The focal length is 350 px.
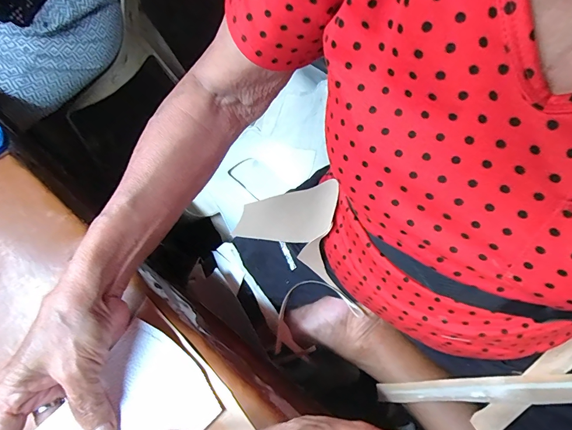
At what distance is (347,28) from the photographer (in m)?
0.207

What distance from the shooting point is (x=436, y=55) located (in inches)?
7.05

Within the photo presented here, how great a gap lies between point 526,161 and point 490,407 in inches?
11.17

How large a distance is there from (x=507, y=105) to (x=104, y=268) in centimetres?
26.7

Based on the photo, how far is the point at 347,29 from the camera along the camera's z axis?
20.7 centimetres

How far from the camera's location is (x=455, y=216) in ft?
0.702

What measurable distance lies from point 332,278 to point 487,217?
23.5 centimetres

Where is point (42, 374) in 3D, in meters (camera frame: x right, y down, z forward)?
(-0.159, 0.104, 0.233)

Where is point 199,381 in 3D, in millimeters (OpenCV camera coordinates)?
(-66, 127, 272)

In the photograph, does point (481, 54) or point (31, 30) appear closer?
point (481, 54)

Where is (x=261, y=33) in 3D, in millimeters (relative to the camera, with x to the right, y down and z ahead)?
(-17, -123, 240)

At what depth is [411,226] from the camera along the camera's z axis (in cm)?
23.6

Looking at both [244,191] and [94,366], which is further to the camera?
[244,191]

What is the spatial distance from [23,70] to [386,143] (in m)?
0.649

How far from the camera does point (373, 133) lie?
223 mm

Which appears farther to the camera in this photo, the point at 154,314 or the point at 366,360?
the point at 366,360

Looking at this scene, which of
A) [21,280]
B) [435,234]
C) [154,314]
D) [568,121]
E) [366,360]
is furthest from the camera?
[366,360]

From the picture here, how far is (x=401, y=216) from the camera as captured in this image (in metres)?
0.238

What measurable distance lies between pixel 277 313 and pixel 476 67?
342mm

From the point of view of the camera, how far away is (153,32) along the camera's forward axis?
0.810 meters

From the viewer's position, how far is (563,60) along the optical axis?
15.5 centimetres

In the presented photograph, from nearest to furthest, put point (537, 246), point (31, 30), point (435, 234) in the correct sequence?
point (537, 246)
point (435, 234)
point (31, 30)

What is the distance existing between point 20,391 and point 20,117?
56.0 centimetres
